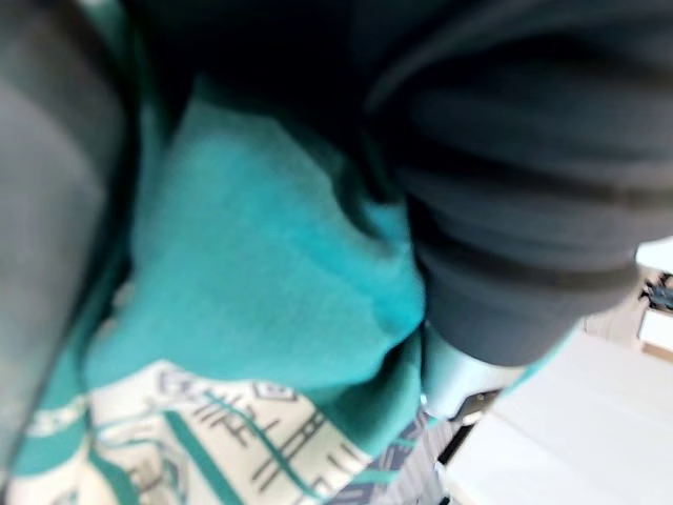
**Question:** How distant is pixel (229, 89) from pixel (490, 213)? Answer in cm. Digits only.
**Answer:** 7.2

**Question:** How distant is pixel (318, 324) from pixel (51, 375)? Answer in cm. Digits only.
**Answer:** 7.4

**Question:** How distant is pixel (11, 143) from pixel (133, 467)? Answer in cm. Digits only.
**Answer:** 9.9

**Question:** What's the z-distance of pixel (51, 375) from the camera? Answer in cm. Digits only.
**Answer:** 8.7

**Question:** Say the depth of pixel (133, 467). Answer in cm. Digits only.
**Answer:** 10.4

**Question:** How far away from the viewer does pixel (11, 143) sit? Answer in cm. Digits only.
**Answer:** 6.9

